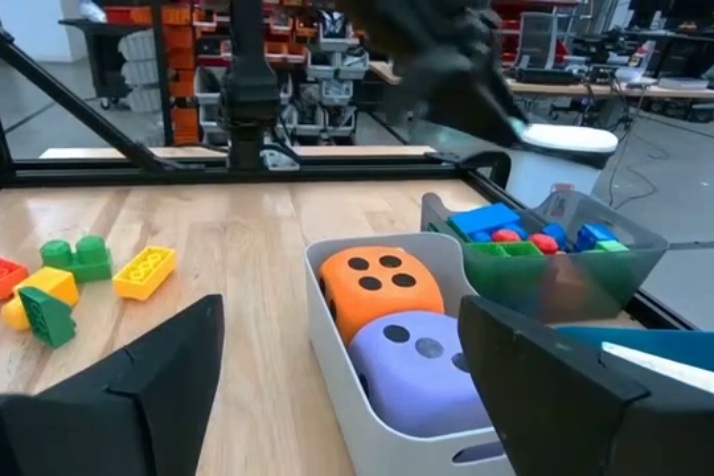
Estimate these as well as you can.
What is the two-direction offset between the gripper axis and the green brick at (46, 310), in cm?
21.6cm left / 11.5cm down
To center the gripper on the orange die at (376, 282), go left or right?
Right
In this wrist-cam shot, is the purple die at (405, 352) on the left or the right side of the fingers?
Right
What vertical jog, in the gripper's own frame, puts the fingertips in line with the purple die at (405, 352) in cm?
9.2cm down
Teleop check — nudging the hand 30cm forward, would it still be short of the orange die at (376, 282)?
No
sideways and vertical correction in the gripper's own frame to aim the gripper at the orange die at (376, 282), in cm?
4.1cm right / 8.1cm down
